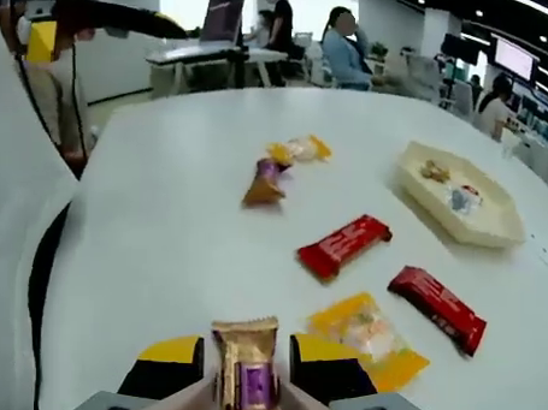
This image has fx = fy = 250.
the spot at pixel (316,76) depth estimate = 409.1 cm.
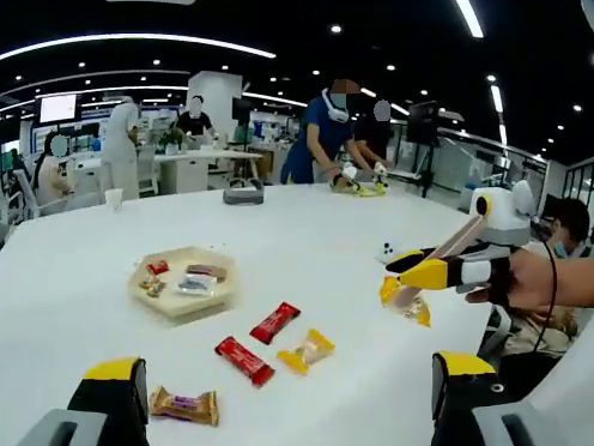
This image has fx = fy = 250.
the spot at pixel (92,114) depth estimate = 436.4 cm.
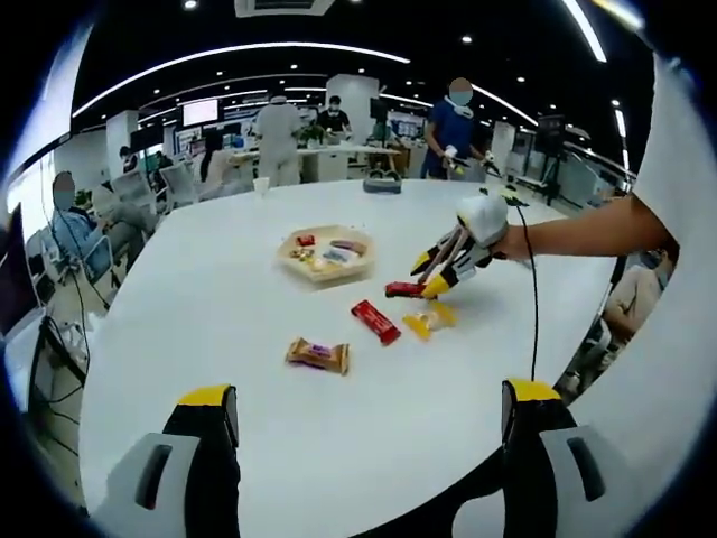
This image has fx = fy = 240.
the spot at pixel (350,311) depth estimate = 38.5 cm.
